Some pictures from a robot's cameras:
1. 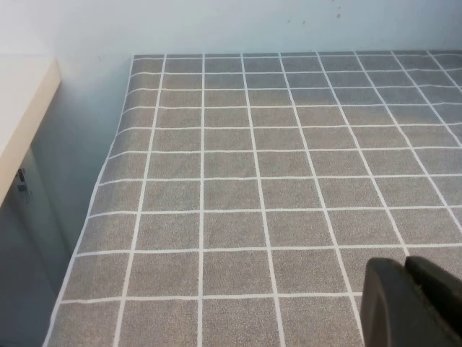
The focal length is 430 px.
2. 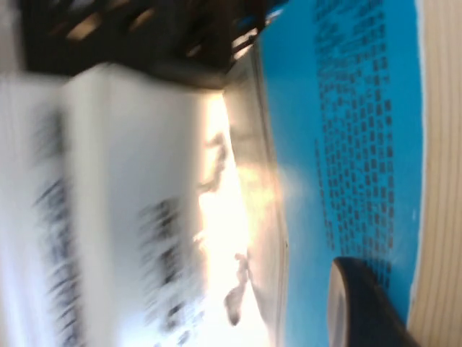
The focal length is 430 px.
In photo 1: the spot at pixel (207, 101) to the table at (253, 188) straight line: 14.9 centimeters
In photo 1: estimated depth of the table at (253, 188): 37.3 centimeters
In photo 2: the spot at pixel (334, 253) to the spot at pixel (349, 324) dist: 9.8 centimeters
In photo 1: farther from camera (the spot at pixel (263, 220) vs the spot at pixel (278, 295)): The spot at pixel (263, 220)
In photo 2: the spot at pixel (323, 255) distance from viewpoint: 18.5 centimeters
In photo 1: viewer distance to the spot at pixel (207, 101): 48.0 centimeters
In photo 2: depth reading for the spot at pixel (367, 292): 9.0 centimeters
